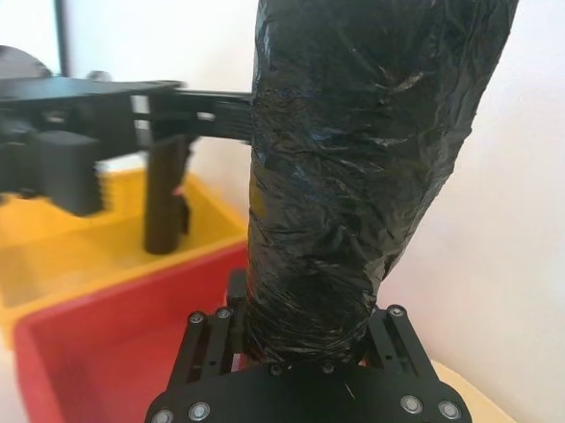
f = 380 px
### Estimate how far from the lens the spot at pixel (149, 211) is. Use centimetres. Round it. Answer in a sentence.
Along the camera's viewing axis, the spot at pixel (149, 211) is 42 centimetres out.

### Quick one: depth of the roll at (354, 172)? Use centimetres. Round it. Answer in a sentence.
The estimated depth of the roll at (354, 172) from the camera is 8 centimetres.

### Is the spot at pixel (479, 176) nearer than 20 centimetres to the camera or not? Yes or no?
No.

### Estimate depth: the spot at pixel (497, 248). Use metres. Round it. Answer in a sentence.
Relative to the camera, the spot at pixel (497, 248) sits at a depth of 0.27 metres.

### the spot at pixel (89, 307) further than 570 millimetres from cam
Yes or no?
No.

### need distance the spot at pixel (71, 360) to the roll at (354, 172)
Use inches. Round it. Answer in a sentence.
Taking depth into account, the spot at pixel (71, 360) and the roll at (354, 172) are 13 inches apart.

